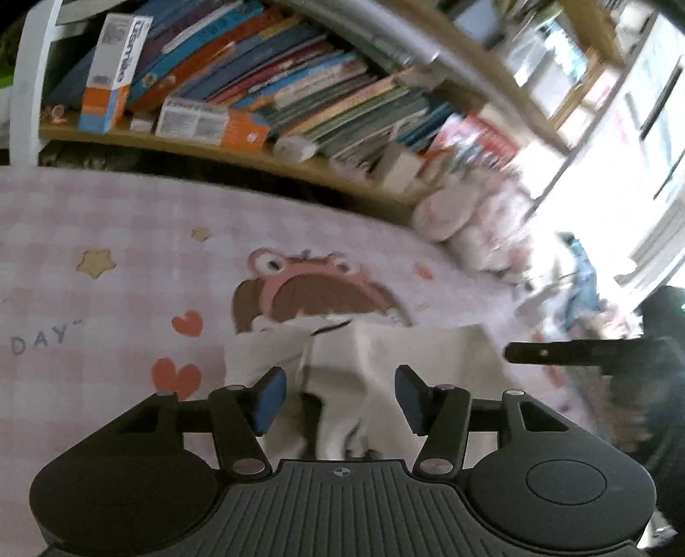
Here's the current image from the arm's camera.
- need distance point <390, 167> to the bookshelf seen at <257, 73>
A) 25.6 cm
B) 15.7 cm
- A)
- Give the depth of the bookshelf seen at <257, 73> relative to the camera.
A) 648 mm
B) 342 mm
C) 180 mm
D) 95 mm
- B)
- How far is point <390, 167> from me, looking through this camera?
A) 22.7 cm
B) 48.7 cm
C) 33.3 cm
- B)
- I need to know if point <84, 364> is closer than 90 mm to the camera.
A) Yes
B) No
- B)
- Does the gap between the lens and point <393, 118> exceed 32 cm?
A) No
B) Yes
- B)
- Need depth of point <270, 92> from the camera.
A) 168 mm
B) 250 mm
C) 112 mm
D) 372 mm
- D)
